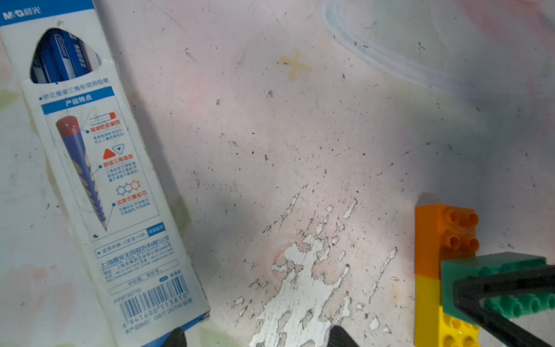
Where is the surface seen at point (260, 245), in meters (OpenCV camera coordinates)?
(-0.012, 0.045, 0.149)

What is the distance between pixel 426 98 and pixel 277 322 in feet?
0.662

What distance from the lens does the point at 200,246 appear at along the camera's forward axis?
0.138 meters

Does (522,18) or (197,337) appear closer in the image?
(197,337)

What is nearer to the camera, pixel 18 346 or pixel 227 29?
pixel 18 346

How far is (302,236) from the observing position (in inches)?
6.21

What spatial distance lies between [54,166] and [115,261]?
5.6 centimetres

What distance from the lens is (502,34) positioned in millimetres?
249

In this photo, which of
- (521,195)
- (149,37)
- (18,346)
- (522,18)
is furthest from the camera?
(522,18)

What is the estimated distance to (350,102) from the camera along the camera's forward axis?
7.43 inches

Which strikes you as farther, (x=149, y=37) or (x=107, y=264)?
(x=149, y=37)

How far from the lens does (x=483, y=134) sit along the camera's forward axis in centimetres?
22.1

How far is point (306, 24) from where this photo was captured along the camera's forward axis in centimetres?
19.1

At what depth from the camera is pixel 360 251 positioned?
168mm

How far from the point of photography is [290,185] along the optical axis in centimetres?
16.3

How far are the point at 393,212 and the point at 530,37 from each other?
0.226 meters

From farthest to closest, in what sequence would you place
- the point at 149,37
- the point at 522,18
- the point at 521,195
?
the point at 522,18 > the point at 521,195 > the point at 149,37

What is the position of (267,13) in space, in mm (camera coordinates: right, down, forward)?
(-9, -109, 184)

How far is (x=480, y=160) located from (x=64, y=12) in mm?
309

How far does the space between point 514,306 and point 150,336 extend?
0.197 meters

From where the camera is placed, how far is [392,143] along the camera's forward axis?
192 millimetres

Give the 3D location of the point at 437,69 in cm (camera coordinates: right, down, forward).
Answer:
(13.3, -8.1, 21.9)

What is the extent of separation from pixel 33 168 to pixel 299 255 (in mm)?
166
